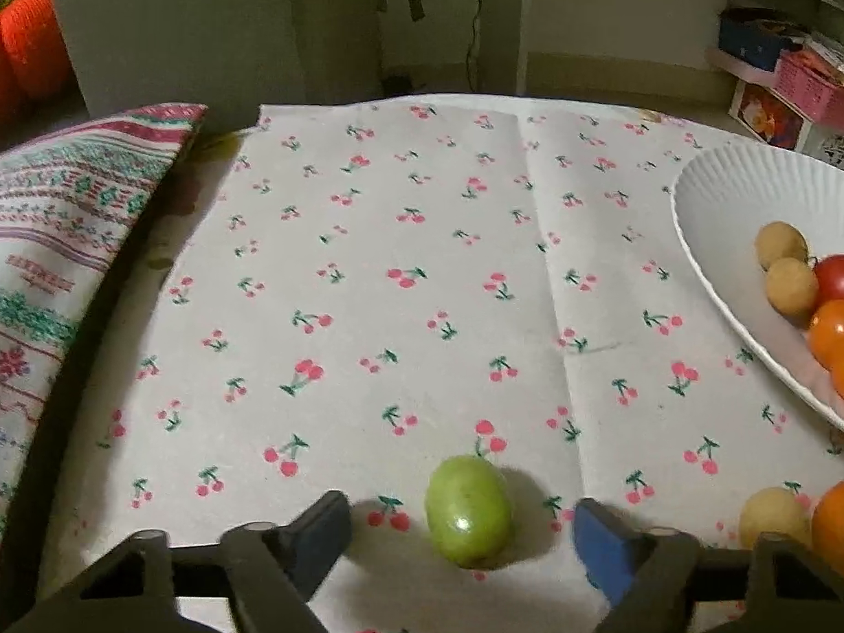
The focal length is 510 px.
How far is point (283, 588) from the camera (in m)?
0.076
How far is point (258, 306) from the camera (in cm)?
21.5
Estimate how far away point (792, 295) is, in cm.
18.1
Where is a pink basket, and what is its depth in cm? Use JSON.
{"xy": [825, 97], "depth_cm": 75.7}
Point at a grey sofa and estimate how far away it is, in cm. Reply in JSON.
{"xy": [201, 19], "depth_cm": 23.9}
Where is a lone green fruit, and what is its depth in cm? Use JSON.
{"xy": [469, 519], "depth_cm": 14.0}
